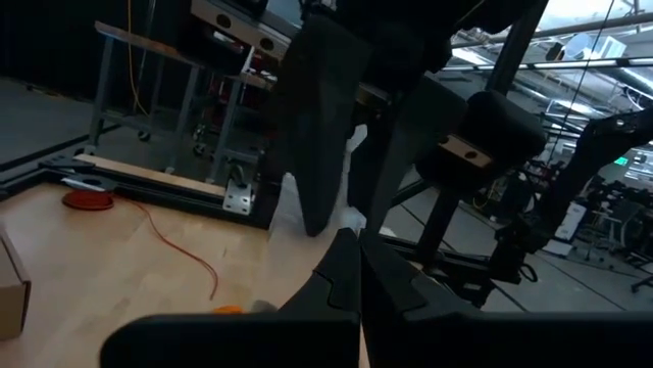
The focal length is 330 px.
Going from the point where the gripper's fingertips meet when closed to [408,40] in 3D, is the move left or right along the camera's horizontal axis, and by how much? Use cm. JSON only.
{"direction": "right", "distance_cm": 2.8}

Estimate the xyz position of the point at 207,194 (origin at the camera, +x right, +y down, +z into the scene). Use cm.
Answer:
(-23.6, 1.5, 64.3)

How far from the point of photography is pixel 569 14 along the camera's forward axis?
3.615 m

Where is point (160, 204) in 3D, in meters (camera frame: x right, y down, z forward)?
(-0.293, 0.031, 0.574)

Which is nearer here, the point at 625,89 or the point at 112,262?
the point at 112,262

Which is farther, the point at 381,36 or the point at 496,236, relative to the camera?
the point at 496,236

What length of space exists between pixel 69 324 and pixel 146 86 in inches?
144.58

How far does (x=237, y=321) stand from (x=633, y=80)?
5.934 meters

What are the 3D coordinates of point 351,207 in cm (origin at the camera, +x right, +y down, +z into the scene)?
(1.0, 0.9, 14.1)

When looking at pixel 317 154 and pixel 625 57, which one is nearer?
pixel 317 154

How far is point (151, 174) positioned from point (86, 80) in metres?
4.115

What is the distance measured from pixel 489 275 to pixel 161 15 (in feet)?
14.309

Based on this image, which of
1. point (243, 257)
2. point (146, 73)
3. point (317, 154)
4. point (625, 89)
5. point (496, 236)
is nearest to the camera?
point (317, 154)

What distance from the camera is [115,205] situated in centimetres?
52.4

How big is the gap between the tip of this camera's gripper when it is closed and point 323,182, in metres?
0.026

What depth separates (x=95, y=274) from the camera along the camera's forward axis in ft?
1.204

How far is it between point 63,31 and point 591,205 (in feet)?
23.108

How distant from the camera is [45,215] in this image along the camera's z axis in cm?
44.0

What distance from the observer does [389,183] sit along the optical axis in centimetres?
13.2

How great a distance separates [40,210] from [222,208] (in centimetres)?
25.7

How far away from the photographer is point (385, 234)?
763 mm

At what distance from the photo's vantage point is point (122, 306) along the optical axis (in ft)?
1.104

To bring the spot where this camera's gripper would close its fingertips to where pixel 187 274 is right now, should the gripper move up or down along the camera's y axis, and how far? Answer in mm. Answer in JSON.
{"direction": "down", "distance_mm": 93}

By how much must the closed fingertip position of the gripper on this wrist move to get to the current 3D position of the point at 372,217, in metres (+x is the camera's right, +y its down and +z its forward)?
(0.006, -0.008, 0.014)

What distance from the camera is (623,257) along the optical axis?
182.02 inches

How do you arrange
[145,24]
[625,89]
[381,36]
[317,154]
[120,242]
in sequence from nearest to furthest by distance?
[317,154] → [381,36] → [120,242] → [145,24] → [625,89]

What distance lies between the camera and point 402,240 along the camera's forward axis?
2.485 feet
